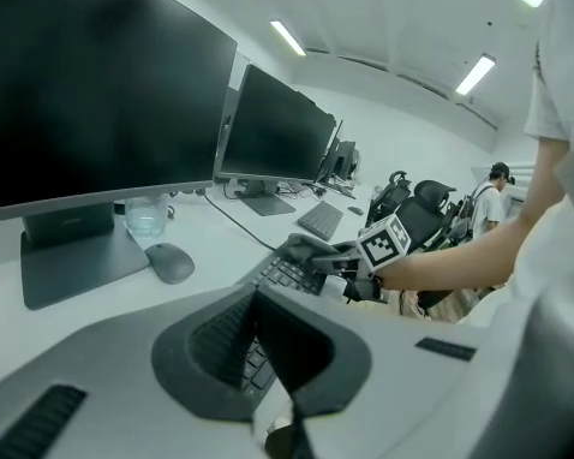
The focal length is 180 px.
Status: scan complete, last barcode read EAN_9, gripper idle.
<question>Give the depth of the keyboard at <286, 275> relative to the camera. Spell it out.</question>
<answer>thirty-eight centimetres</answer>
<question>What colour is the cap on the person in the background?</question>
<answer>The cap is black.</answer>
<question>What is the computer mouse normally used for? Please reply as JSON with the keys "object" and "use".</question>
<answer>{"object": "computer mouse", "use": "moving the pointer and clicking on things on a computer screen"}</answer>
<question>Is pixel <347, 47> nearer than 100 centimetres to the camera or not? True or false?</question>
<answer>false</answer>
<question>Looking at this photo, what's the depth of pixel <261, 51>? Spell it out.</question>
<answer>two hundred sixty-three centimetres</answer>
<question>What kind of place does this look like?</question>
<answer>It looks like an office or computer room with a row of workstations.</answer>
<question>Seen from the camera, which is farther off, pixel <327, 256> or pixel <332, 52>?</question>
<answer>pixel <332, 52></answer>
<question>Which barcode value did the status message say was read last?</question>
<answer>The last barcode read was EAN_9.</answer>
